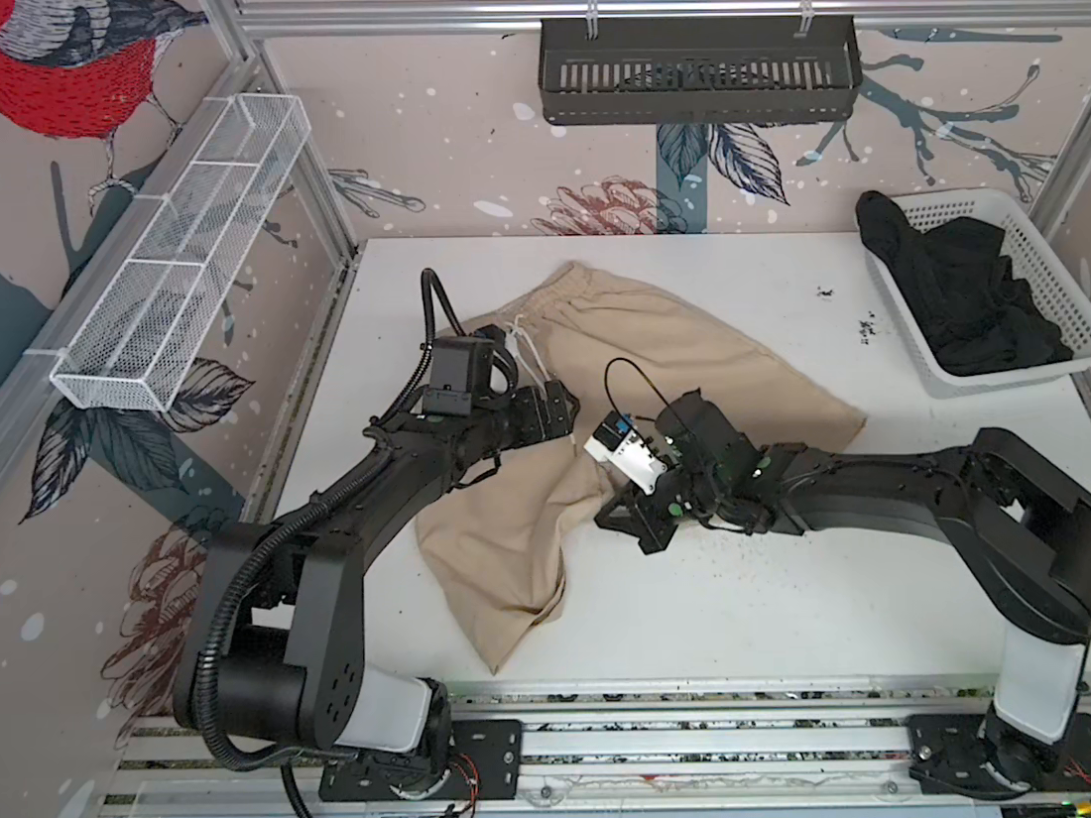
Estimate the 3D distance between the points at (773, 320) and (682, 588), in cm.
43.3
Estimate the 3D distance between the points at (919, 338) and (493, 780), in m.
0.722
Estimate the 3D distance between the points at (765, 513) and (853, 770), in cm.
31.0
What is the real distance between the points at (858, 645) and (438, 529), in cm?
51.3
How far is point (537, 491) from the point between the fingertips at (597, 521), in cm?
11.1
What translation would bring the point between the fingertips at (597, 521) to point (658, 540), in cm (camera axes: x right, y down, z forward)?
7.0, -0.5, -8.6
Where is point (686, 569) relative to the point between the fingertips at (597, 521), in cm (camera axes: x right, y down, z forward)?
10.6, 6.8, 3.1
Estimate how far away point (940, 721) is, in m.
0.760
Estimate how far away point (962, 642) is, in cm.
81.9
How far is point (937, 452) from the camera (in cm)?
55.6
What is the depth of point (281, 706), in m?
0.428
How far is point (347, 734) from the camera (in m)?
0.522
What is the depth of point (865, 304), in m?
1.138
